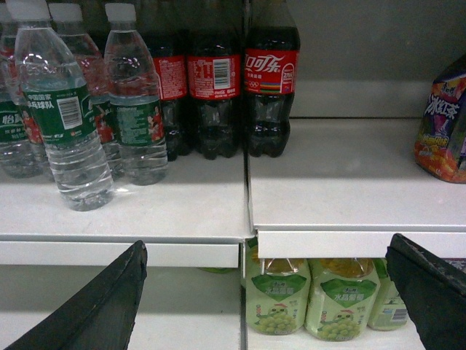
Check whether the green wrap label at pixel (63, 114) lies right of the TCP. no
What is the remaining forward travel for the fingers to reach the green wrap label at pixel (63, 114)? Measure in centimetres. 21.3 cm more.
